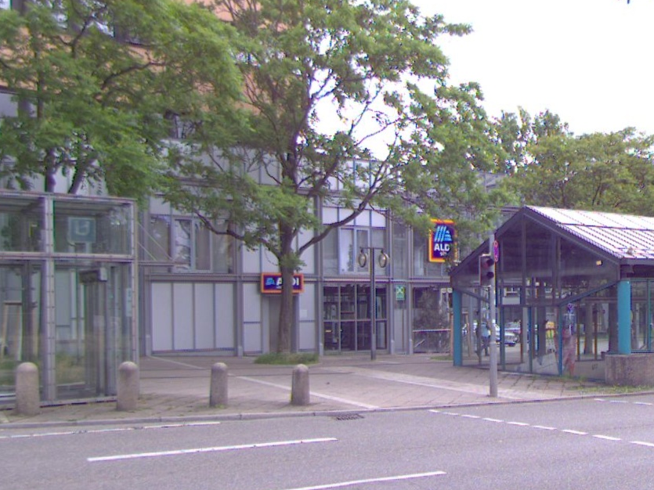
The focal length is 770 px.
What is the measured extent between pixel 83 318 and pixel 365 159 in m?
19.2

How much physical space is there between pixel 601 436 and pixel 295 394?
6518 millimetres

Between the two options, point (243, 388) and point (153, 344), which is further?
point (153, 344)

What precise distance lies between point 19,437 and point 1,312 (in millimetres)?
12616

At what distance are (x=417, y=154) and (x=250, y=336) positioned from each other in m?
10.6

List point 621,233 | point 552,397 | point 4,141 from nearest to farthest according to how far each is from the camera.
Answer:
1. point 552,397
2. point 4,141
3. point 621,233

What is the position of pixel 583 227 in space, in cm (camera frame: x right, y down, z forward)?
(665, -48, 1944)

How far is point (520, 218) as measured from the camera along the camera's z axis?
822 inches

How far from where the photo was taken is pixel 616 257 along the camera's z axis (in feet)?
58.0

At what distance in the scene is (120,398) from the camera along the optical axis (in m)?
13.6

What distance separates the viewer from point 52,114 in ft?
54.1

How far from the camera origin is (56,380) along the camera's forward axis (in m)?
16.6

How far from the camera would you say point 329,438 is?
9.79 meters

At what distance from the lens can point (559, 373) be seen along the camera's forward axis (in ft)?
62.1

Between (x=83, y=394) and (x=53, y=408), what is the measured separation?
0.87m

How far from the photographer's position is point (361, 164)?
29.0 m

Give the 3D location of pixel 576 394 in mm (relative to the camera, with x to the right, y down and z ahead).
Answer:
(5205, 3006, 15435)

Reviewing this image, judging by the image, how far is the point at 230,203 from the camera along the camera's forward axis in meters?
26.0

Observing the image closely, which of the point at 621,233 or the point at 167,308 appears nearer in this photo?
the point at 621,233

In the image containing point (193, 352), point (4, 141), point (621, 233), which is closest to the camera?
point (4, 141)

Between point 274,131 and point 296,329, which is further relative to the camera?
point 296,329

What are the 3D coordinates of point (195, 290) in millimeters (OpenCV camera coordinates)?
(-4744, 1677, 30029)

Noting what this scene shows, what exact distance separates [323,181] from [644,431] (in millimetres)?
18959
